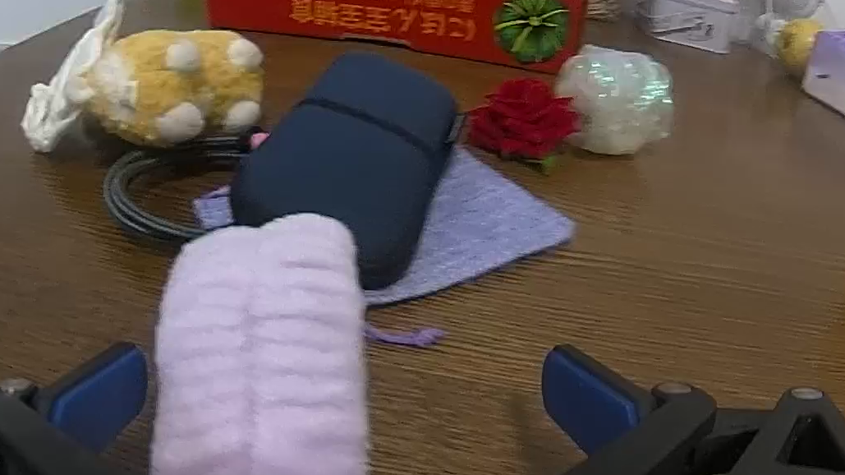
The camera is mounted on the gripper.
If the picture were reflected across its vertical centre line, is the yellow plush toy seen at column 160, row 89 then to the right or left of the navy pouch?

right

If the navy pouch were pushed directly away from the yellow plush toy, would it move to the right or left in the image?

right

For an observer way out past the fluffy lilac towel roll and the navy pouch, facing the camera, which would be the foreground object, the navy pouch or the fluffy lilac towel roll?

the navy pouch

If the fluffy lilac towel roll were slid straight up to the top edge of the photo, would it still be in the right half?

no

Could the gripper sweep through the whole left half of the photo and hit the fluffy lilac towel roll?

yes

